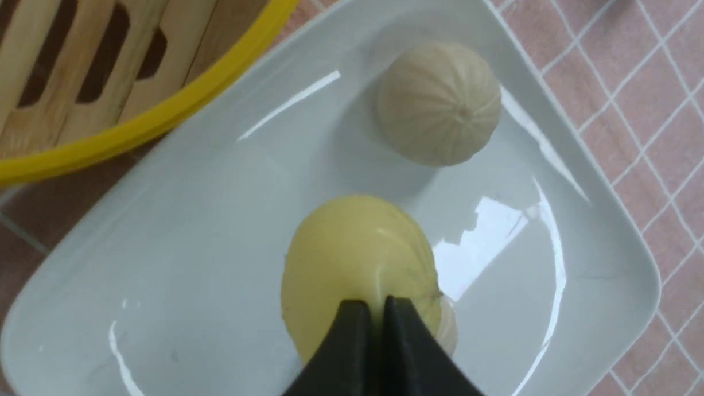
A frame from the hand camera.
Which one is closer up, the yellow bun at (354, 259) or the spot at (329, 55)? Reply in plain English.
The yellow bun at (354, 259) is in front.
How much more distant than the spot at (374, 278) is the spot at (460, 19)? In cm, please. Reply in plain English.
The spot at (460, 19) sits 10.3 centimetres further back.
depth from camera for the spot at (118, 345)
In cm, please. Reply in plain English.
18.9 centimetres or so.
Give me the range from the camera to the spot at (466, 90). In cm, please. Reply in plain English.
19.0 centimetres, roughly.
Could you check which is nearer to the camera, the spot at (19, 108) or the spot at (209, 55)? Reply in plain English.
Closer: the spot at (19, 108)
